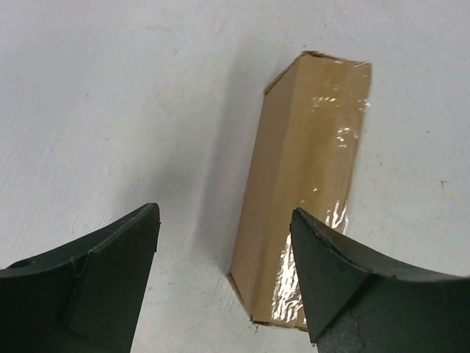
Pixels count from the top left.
### How far are you from the box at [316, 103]? Measure from the fingertips. Report lengths in cm.
10.3 cm

